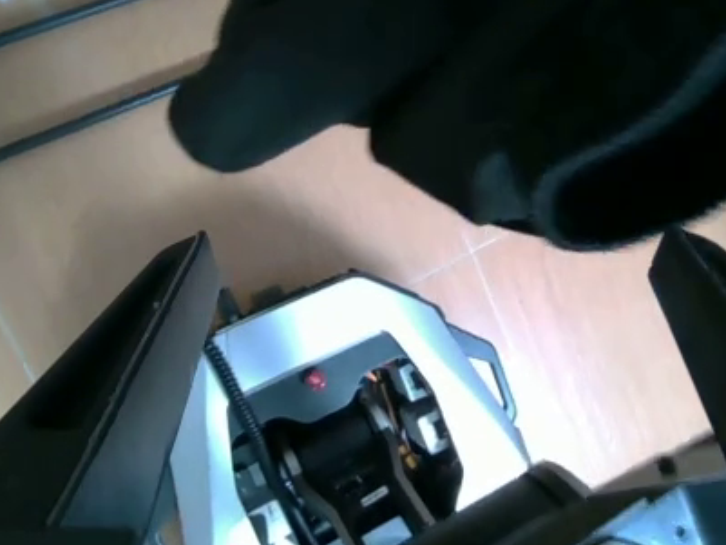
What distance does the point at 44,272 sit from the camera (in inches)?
40.24

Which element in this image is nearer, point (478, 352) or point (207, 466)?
point (207, 466)

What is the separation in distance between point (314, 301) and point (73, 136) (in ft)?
1.705

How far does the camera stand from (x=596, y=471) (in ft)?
4.467

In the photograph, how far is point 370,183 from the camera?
118.5 cm

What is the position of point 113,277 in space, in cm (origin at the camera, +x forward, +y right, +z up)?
(105.2, -43.2, -0.9)

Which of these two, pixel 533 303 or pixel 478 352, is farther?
pixel 533 303

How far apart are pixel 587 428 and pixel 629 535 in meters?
1.113

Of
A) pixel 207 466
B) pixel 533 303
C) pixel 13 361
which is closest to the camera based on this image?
pixel 207 466

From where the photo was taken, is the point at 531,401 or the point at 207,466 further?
the point at 531,401

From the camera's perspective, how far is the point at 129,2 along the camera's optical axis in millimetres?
1054

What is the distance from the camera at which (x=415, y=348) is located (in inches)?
37.46

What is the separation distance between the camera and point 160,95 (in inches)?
41.74

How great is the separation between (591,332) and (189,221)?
0.910m

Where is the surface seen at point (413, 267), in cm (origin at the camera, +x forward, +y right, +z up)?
(121.8, 10.4, 1.2)

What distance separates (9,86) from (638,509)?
3.598ft

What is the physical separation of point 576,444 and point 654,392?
250 millimetres

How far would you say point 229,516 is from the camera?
33.94 inches

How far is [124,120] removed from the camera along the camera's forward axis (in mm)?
1056

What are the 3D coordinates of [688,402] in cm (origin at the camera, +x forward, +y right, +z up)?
(144.0, 81.6, -32.7)

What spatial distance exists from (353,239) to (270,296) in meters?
0.197

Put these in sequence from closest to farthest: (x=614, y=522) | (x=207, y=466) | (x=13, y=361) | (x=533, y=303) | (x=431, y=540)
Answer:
(x=614, y=522)
(x=431, y=540)
(x=207, y=466)
(x=13, y=361)
(x=533, y=303)

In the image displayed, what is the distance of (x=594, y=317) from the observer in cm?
135.4
